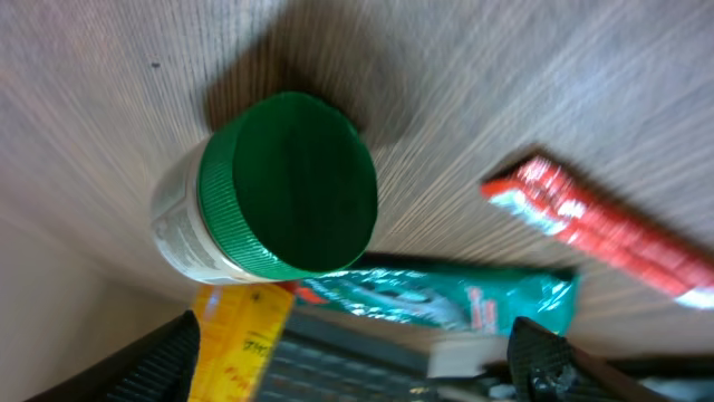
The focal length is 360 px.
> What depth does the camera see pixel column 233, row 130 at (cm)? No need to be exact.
roughly 11cm
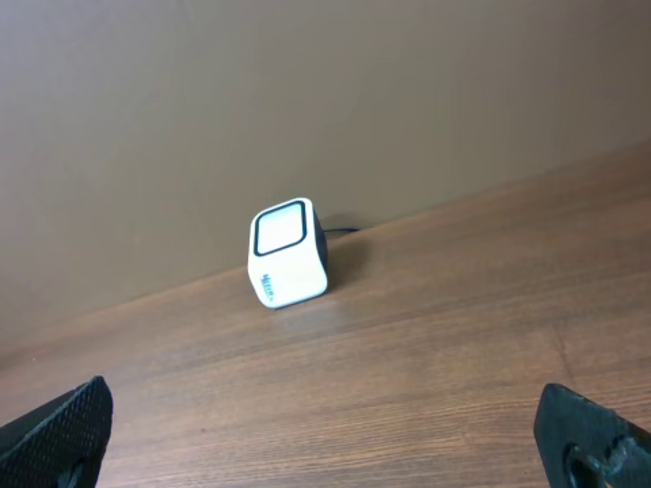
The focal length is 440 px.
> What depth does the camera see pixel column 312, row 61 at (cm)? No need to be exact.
roughly 54cm
